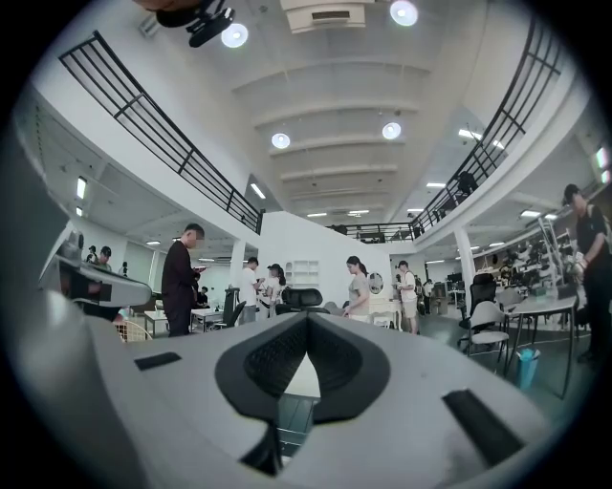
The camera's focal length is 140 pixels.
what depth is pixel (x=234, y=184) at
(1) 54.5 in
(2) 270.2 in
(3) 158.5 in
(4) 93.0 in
(3) 158.5 in
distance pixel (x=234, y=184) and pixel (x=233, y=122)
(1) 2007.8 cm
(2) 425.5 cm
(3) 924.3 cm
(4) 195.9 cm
(4) 195.9 cm
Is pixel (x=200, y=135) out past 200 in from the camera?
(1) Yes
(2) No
(2) No
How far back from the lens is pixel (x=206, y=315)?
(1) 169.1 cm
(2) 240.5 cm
(2) 240.5 cm
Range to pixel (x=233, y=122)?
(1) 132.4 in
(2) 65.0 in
(1) 132.4 in
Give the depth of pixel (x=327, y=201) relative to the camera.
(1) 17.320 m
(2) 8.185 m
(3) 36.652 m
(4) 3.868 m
(2) 8.185 m
